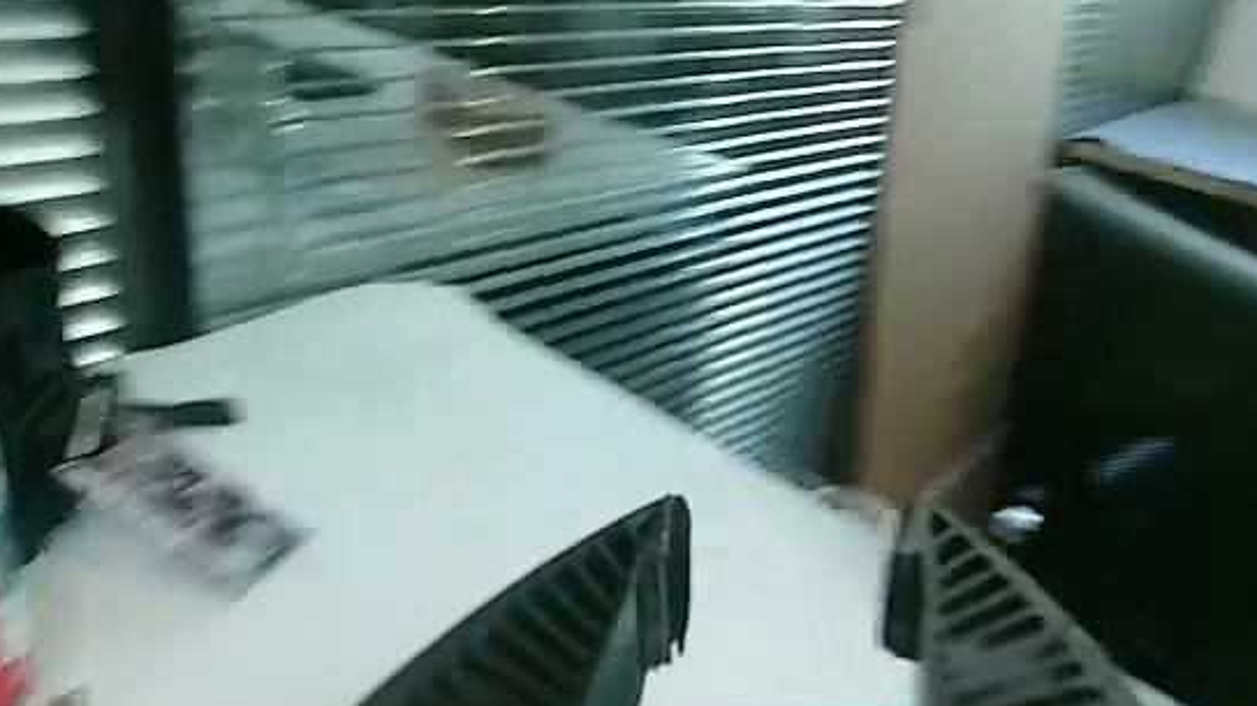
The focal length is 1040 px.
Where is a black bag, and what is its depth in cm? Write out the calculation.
Position in the image: (31, 373)
Edges: (34, 223), (34, 554)
Apparent size = 554 - 223 = 331 px
True size ≈ 14.4 cm
Distance = focal length * true size / apparent size = 1040 * 14.4 / 331 = 45.2 cm
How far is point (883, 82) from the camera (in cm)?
107.3
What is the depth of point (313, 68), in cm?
66.4
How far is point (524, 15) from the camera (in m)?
0.754
